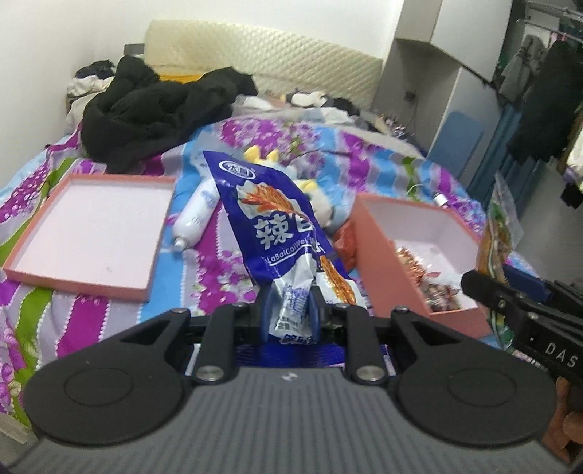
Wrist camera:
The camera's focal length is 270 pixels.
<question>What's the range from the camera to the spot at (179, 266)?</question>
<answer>461mm</answer>
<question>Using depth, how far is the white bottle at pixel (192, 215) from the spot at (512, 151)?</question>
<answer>1760mm</answer>
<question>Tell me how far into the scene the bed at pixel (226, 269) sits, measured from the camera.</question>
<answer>468mm</answer>
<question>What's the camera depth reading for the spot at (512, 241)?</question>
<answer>155mm</answer>
